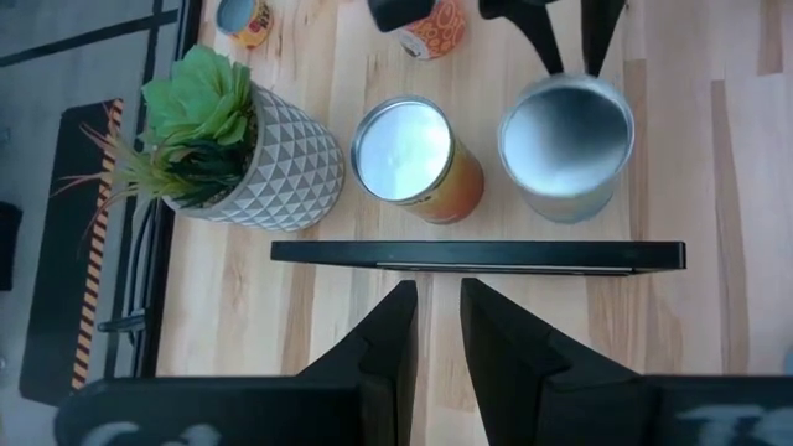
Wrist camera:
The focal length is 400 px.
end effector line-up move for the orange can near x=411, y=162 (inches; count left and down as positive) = (0.1, -0.3)
